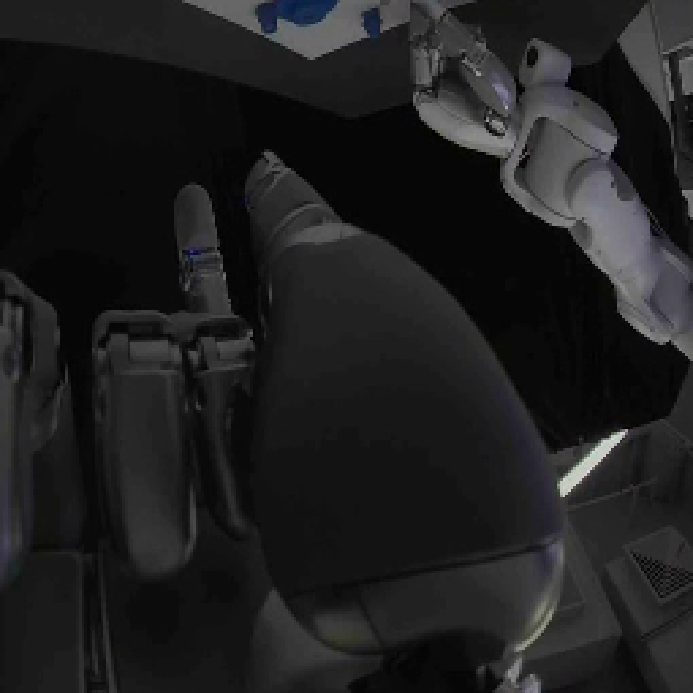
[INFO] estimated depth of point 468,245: 1.091 m
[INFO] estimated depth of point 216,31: 0.309 m
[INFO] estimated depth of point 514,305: 1.138 m
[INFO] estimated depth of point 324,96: 0.637 m
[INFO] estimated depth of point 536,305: 1.137 m
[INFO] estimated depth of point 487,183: 1.041 m
